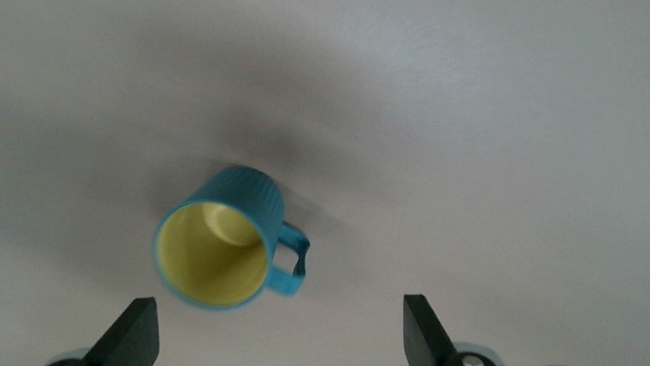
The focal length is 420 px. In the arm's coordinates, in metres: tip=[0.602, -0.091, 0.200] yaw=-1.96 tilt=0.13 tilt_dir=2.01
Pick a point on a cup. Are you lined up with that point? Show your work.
Cup: at (224, 238)
Going straight down, the gripper lands at: (313, 173)
Error right in the image ~ -0.078 m
Error up in the image ~ -0.058 m
Image right, in the arm's axes = (cos(yaw), sin(yaw)) = (cos(-1.96), sin(-1.96)) = (-0.379, -0.925)
Image up, in the arm's axes = (-sin(yaw), cos(yaw)) = (0.925, -0.379)
Move = error right * image right + error up * image up = -0.078 * (-0.379, -0.925) + (-0.058) * (0.925, -0.379) = (-0.024, 0.094) m
Goal = tip + move = (0.602, -0.091) + (-0.024, 0.094) = (0.578, 0.003) m
Length of the move = sqrt((-0.024)**2 + 0.094**2) = 0.097 m
Lined up (within 0.02 m)? 0.097 >= 0.02, so no
